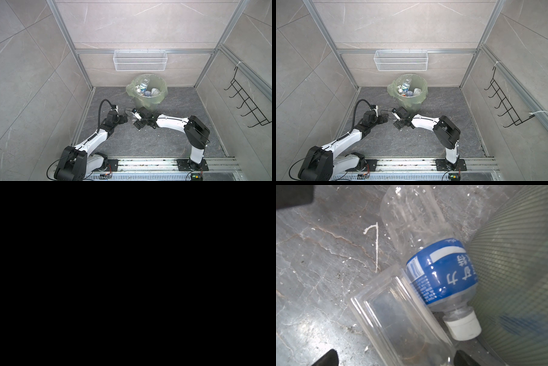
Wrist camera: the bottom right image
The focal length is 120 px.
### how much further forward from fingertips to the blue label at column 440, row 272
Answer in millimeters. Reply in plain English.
About 36 mm.

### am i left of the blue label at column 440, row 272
Yes

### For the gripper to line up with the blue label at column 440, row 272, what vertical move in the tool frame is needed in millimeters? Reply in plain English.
51 mm up relative to the gripper axis.

